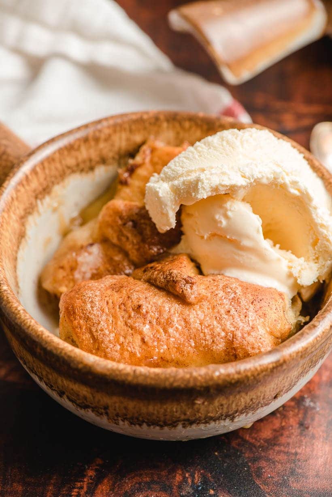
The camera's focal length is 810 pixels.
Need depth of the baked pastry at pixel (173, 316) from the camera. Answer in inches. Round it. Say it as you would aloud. twelve inches
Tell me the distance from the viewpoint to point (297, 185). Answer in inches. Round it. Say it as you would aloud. thirteen inches
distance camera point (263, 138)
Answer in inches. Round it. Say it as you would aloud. thirteen inches
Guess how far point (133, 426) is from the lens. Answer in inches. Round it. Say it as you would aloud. twelve inches
